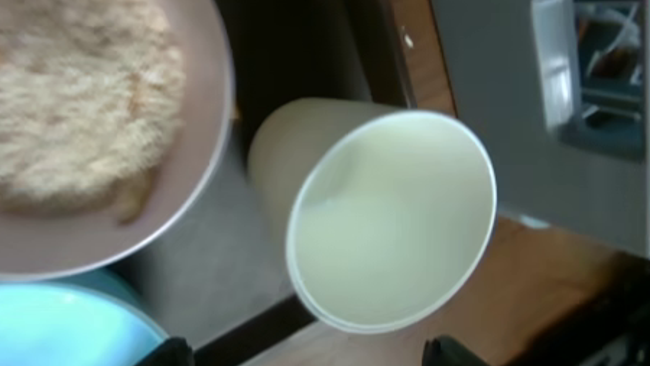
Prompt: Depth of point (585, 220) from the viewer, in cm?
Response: ~20.7 cm.

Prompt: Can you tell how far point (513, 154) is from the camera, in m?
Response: ~0.226 m.

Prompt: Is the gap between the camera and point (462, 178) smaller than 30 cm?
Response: Yep.

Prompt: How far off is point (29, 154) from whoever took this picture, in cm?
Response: ~15.8 cm.

